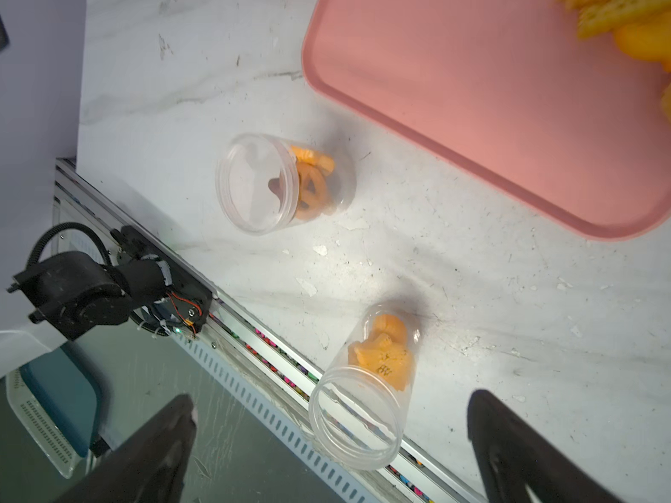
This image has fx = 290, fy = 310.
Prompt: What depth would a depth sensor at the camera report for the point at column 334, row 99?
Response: 267 millimetres

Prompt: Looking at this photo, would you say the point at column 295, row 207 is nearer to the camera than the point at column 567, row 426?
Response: yes

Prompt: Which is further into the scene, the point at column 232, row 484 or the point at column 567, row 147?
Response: the point at column 232, row 484

